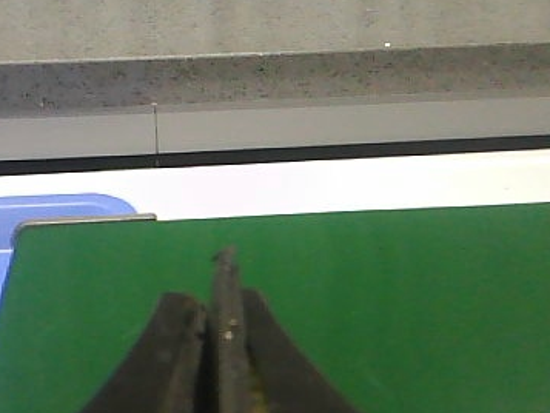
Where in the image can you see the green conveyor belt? (361, 310)
